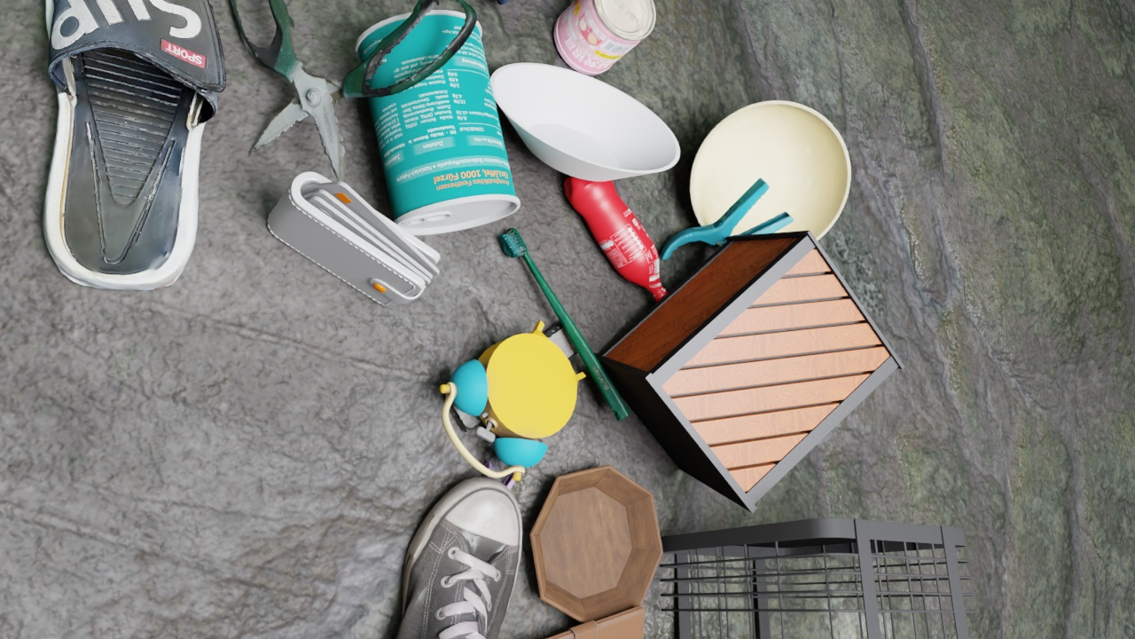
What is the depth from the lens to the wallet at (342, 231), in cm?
58.1
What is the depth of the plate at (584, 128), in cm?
70.8
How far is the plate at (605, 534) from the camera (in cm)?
68.7
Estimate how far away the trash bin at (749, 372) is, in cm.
69.0
